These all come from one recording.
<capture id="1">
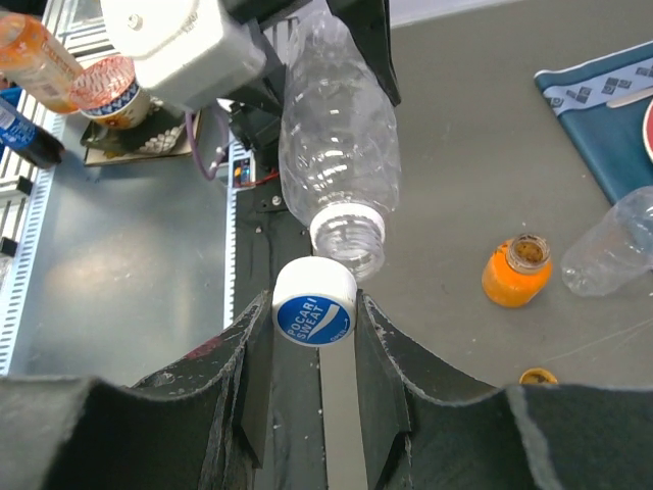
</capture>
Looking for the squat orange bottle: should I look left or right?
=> right
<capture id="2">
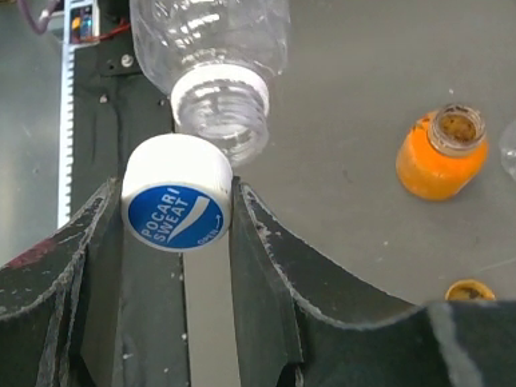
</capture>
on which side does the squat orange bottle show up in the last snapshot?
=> right
